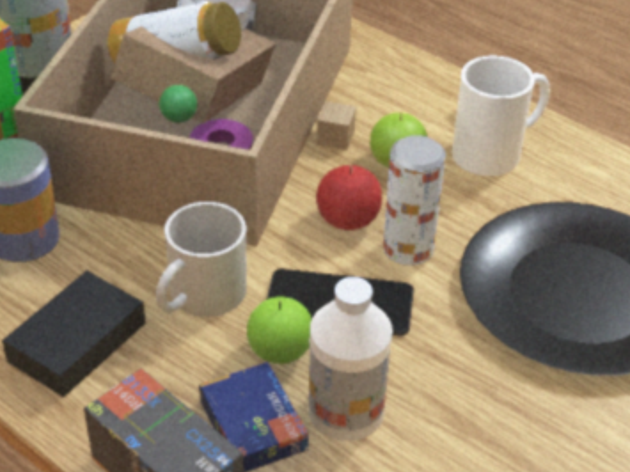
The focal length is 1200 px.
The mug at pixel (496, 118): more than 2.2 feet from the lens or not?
Yes.

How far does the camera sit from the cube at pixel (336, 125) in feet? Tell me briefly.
4.4 feet or so.

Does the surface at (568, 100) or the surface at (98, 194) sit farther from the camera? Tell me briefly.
Farther: the surface at (568, 100)

